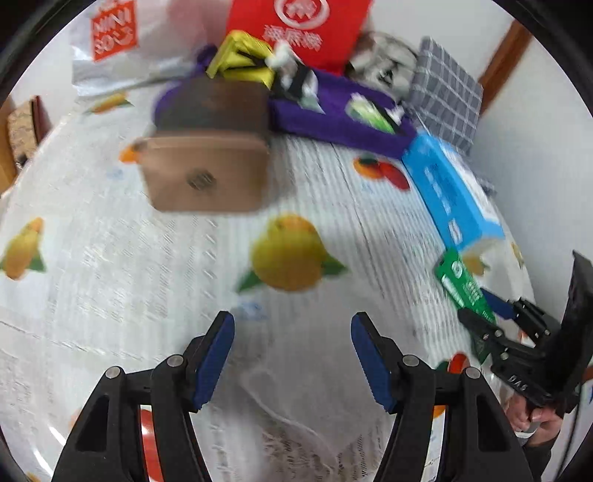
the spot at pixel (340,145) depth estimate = 24.3 centimeters.
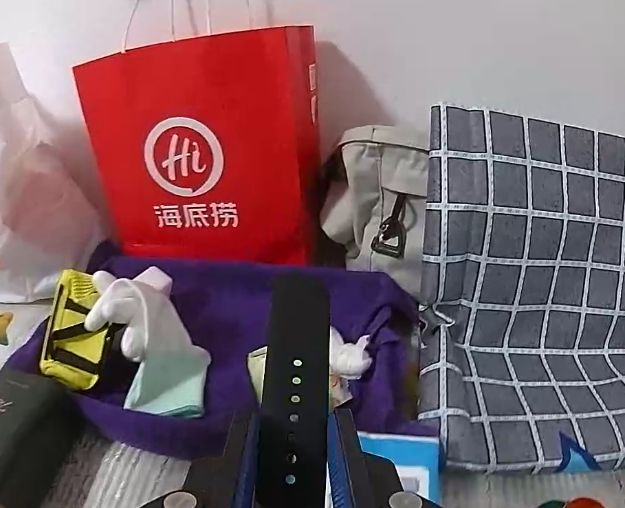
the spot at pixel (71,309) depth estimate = 34.1 centimeters.
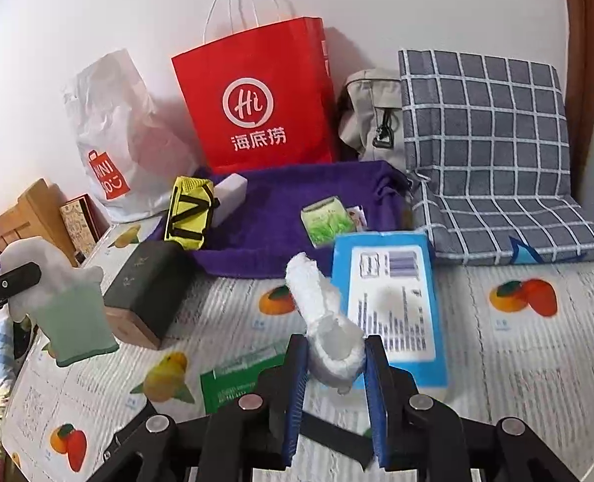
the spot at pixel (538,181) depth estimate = 33.7 centimeters.
